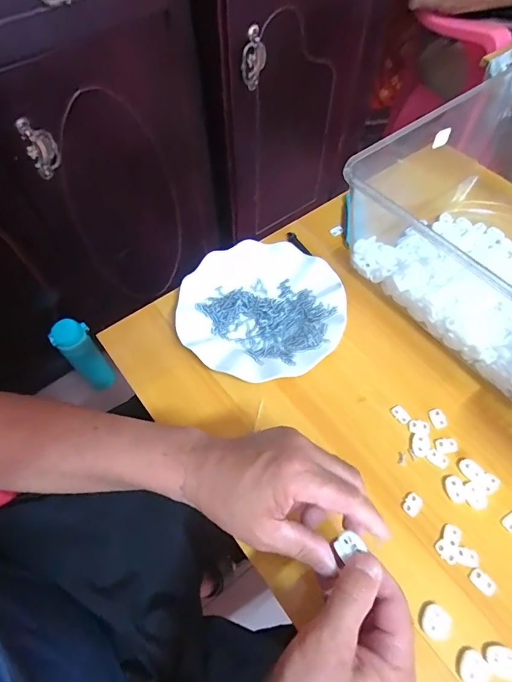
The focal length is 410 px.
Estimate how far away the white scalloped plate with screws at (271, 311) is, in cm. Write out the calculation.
Edges: (174, 311), (347, 311)
Real span: about 19.5 cm
Span in the image = 347 - 174 = 173 px
Depth = focal length * real span / span in the image = 410 * 19.5 / 173 = 46.2 cm
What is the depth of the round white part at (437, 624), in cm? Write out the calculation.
Edges: (435, 602), (435, 641)
Real span: about 3.1 cm
Span in the image = 641 - 602 = 39 px
Depth = focal length * real span / span in the image = 410 * 3.1 / 39 = 32.6 cm
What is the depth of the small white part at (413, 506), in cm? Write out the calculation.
Edges: (419, 495), (405, 513)
Real span: about 2.0 cm
Span in the image = sqrt((419 - 405)^2 + (513 - 495)^2) = 23 px
Depth = focal length * real span / span in the image = 410 * 2.0 / 23 = 35.7 cm
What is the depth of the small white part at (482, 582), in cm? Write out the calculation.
Edges: (471, 570), (494, 594)
Real span: about 2.8 cm
Span in the image = sqrt((494 - 471)^2 + (594 - 570)^2) = 33 px
Depth = focal length * real span / span in the image = 410 * 2.8 / 33 = 34.8 cm
